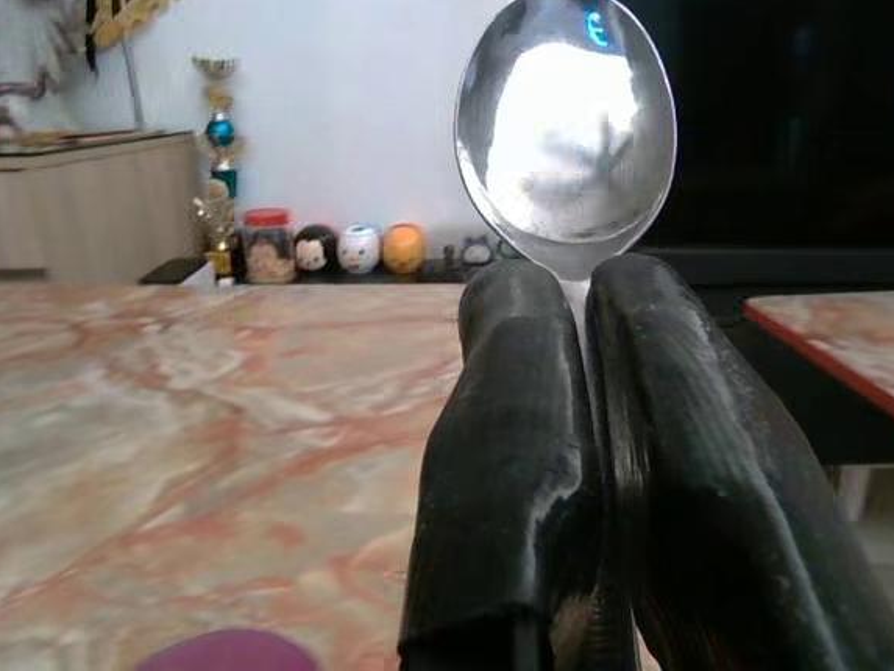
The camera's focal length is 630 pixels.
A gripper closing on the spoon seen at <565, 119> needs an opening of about 4.3 centimetres.
